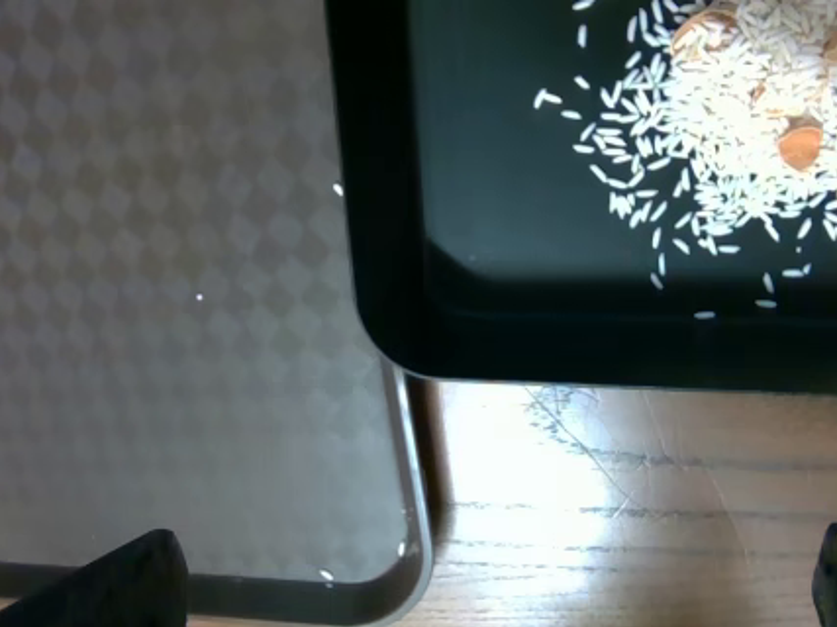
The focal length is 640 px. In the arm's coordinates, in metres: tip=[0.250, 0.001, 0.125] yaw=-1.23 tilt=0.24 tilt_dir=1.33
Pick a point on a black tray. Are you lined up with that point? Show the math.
Black tray: at (504, 290)
Going straight down, the gripper lands at: (563, 352)
Offset right in the image ≈ -0.023 m
Offset up in the image ≈ 0.015 m
Image right, in the arm's axes = (cos(yaw), sin(yaw)) = (cos(-1.23), sin(-1.23)) = (0.334, -0.942)
Image up, in the arm's axes = (-sin(yaw), cos(yaw)) = (0.942, 0.334)
Move = offset right · image right + offset up · image up = -0.023 · (0.334, -0.942) + 0.015 · (0.942, 0.334) = (0.006, 0.027) m
Target = tip + move = (0.250, 0.001) + (0.006, 0.027) = (0.256, 0.028) m
Length of the move = √(0.006² + 0.027²) = 0.028 m
Lined up (within 0.02 m)? 0.028 ≥ 0.02, so no
